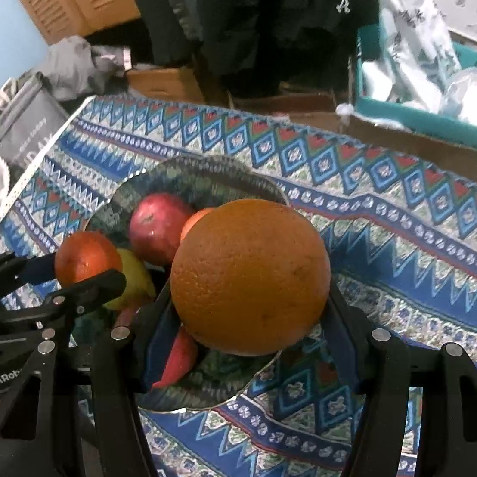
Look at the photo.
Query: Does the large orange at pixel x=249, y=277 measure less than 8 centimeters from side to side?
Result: yes
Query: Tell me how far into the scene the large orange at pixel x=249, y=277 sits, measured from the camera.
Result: about 82 millimeters
